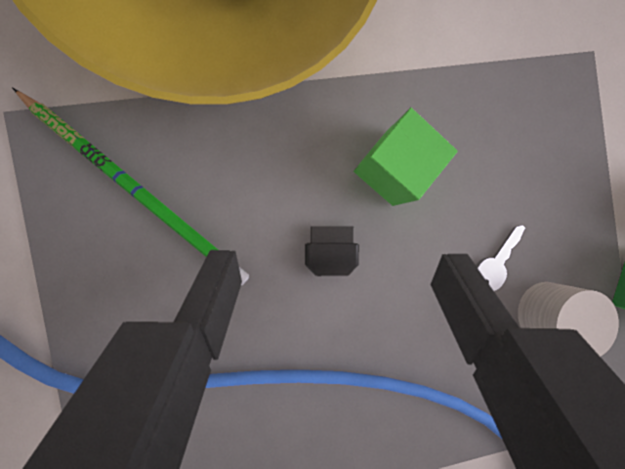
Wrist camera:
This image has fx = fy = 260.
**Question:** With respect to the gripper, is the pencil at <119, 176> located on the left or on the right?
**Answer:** Left.

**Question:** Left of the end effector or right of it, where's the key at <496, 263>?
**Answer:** Right.

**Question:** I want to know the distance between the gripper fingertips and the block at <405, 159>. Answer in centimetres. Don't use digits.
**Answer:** Six centimetres.

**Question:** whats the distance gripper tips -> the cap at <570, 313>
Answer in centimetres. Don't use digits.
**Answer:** Thirteen centimetres.

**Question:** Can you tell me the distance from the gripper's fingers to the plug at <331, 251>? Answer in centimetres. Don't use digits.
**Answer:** Three centimetres.

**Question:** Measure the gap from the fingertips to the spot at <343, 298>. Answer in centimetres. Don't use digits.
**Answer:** Five centimetres.

